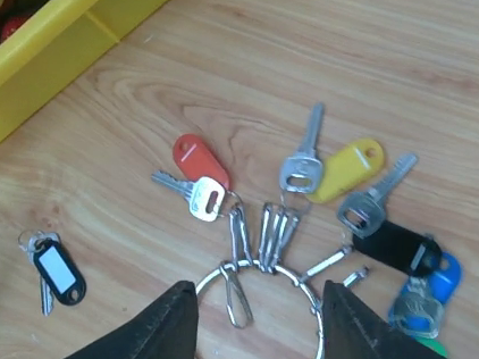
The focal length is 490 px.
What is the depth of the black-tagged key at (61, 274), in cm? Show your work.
Actual span ≈ 4.7 cm
Edge pixels: (41, 242), (78, 302)
Span in the image = √((78 - 41)² + (302 - 242)²) = 70 px
Distance = focal length · actual span / span in the image = 490 · 4.7 / 70 = 32.9 cm
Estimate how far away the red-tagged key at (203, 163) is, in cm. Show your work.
Actual span ≈ 2.3 cm
Edge pixels: (185, 177), (215, 155)
Span in the image = √((215 - 185)² + (177 - 155)²) = 37 px
Distance = focal length · actual span / span in the image = 490 · 2.3 / 37 = 30.5 cm
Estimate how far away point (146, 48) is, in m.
0.322
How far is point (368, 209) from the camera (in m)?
0.263
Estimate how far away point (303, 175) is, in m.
0.276
